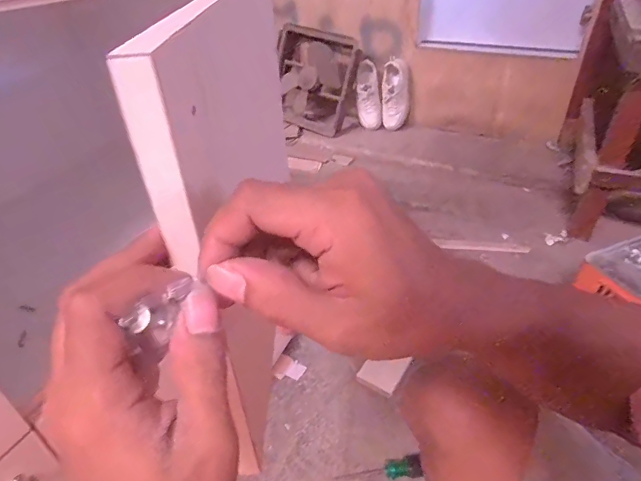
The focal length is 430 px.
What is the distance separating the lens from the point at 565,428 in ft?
1.135

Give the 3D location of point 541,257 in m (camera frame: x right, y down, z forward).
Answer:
(0.623, 0.048, 1.204)

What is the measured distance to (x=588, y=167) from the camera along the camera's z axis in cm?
116.0

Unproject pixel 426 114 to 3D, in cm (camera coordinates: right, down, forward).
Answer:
(46.4, -55.1, 187.0)

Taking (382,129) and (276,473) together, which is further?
(382,129)

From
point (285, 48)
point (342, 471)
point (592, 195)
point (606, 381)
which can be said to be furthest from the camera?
point (285, 48)

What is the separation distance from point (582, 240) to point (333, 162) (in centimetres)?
92.4

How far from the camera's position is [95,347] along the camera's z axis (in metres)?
0.158

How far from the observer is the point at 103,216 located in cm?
62.1

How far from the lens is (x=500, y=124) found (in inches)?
64.98

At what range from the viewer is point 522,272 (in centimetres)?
121.1

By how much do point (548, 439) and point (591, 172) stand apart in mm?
998

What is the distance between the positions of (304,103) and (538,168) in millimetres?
982

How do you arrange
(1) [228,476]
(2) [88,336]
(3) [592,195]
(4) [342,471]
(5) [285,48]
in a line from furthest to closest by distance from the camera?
(5) [285,48] > (3) [592,195] > (4) [342,471] > (1) [228,476] > (2) [88,336]

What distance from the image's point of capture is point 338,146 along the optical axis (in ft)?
5.871

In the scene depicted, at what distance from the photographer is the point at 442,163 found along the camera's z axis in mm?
1598

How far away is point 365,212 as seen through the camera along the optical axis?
172mm

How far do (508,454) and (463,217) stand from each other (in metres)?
1.069

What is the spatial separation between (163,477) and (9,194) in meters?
0.526

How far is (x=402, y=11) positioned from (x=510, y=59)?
0.466 meters

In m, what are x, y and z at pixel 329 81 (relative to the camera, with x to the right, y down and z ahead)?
(0.037, -0.665, 1.785)

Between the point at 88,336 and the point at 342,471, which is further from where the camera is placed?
the point at 342,471

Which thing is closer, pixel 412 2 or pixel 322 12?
pixel 412 2
